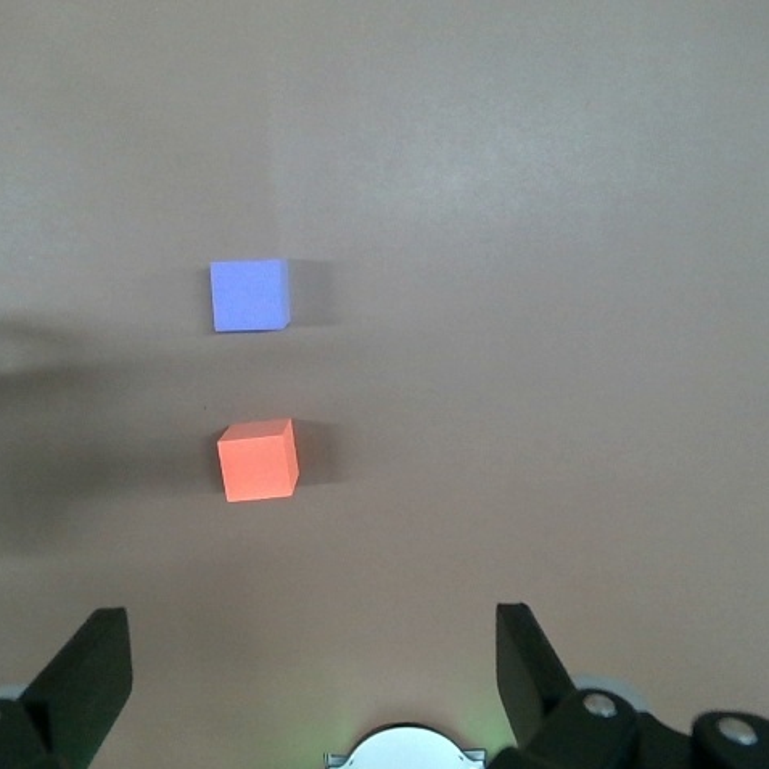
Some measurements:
Would you be wrong to say the blue block @ (x=248, y=288) is in neither the centre nor the right of the picture?
Answer: No.
Which border of the image, right or left, is farther from the orange block @ (x=256, y=451)?
Answer: Right.
A gripper heading camera-right to come level with the blue block @ (x=248, y=288) halts here. Which error is this, overshot or stopped short?
Answer: Overshot.
Scanning this photo from bottom to top, which of the orange block @ (x=256, y=451) or the blue block @ (x=248, y=288) do you reach last?
Answer: The blue block.
